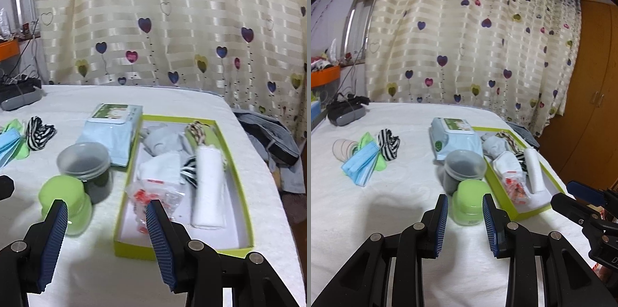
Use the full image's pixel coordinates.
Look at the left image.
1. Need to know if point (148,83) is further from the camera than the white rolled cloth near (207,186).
Yes
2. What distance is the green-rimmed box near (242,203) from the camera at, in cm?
Looks like 24.6cm.
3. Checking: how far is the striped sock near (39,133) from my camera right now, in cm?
36.6cm.
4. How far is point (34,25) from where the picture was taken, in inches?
29.1in, roughly.
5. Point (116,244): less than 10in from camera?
Yes
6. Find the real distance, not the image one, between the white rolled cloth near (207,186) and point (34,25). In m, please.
Roughly 1.005m.
